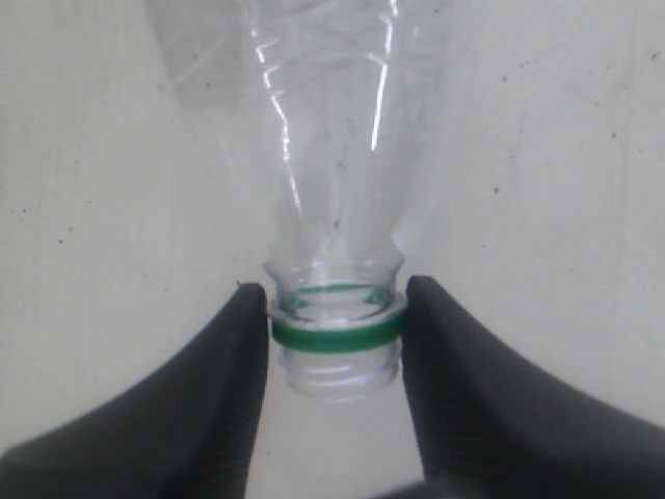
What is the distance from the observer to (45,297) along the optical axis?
16.9cm

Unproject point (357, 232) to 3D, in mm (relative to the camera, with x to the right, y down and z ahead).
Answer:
(7, 2, 132)

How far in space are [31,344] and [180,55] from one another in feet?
0.365

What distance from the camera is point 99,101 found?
0.490 ft

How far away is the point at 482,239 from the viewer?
12.9cm

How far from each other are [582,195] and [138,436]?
4.16 inches

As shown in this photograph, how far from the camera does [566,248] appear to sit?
124mm

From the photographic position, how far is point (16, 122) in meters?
0.159

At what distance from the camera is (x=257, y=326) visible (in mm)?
110

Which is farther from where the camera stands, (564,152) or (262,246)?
(262,246)

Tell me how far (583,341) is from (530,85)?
6.4cm

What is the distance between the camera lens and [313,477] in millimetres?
157

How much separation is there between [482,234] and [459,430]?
0.058 metres

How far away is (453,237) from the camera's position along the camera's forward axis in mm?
130

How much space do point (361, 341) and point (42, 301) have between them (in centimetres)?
11.9

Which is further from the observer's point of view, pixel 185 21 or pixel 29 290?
pixel 29 290

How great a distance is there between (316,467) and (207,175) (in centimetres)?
9.3

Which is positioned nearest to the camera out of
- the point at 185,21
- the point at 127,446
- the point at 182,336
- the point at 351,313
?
the point at 127,446

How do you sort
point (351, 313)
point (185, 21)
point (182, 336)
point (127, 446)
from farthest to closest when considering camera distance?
point (182, 336)
point (185, 21)
point (351, 313)
point (127, 446)

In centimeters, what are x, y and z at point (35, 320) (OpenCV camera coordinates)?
(-9.8, 3.1, 17.3)

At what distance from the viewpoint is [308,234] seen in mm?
135

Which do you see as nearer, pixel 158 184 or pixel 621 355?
pixel 621 355

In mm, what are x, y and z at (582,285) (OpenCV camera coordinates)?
(61, 14, 125)
